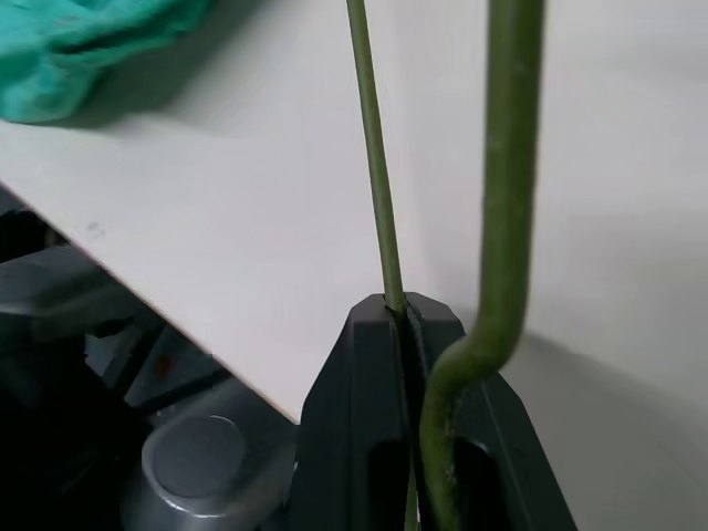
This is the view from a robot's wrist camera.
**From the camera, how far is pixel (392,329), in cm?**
7.6

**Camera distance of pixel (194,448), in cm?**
27.4

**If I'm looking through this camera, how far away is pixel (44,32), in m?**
0.176

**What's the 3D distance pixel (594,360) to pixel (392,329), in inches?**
2.4

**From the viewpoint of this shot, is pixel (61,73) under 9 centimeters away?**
no

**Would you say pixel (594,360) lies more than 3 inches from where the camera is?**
yes

